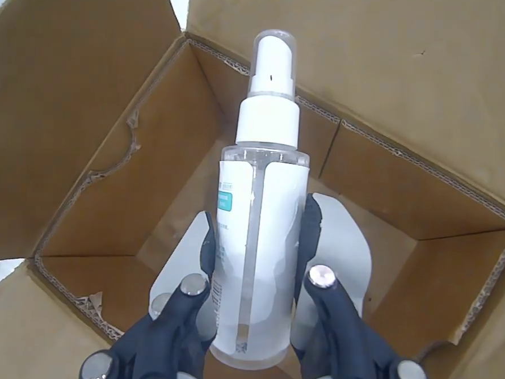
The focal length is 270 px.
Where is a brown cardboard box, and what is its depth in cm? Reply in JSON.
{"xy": [59, 144], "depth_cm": 18.2}
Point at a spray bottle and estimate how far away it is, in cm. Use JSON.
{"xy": [264, 173], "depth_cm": 10.9}
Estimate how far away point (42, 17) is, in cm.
12.9
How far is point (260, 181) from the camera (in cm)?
10.9
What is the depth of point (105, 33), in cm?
16.2
